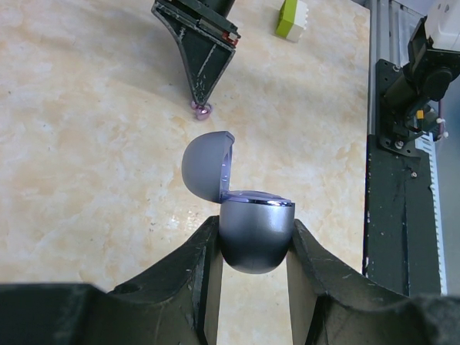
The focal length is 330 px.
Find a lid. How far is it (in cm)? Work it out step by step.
Position in the image: (208, 152)
Opposite edges: (202, 198), (210, 133)
Size in the image = √((210 - 202)² + (198 - 133)²) = 65 px
Physical size ≈ 2.4 cm
Depth = focal length × physical size / size in the image = 330 × 2.4 / 65 = 12.2 cm
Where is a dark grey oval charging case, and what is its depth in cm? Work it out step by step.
Position in the image: (256, 219)
Opposite edges: (207, 133), (277, 265)
Size in the image = √((277 - 207)² + (265 - 133)²) = 149 px
Physical size ≈ 5.3 cm
Depth = focal length × physical size / size in the image = 330 × 5.3 / 149 = 11.7 cm
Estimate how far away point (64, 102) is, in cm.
38.2
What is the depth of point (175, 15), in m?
0.358
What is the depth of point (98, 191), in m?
0.355
